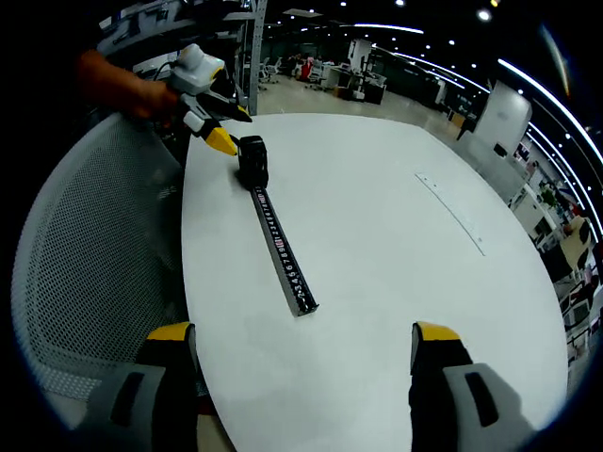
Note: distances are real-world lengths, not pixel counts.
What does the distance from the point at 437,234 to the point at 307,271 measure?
28.9 cm

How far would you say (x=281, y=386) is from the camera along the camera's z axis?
6.68 inches

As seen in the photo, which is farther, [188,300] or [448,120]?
[448,120]

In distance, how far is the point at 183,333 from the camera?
83mm

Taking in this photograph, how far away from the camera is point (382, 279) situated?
0.888 ft

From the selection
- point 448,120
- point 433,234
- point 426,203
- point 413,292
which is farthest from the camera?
point 448,120

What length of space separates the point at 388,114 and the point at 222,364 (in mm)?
4791

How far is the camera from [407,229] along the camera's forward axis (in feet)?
1.13

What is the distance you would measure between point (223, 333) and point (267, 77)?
6.00m

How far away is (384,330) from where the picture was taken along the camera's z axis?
22.3 cm

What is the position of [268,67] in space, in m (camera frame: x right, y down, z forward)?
(-0.993, -4.702, 4.114)

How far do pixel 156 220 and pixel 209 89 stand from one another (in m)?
0.25

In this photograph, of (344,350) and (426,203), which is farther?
(426,203)

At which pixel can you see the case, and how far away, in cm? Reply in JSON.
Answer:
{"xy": [252, 160], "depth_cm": 31.6}

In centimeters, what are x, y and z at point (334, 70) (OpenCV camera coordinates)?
(73.3, -400.4, 362.7)

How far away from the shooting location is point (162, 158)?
31.2 centimetres

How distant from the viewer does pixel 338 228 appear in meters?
0.32

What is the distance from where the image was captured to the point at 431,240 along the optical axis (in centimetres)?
33.4
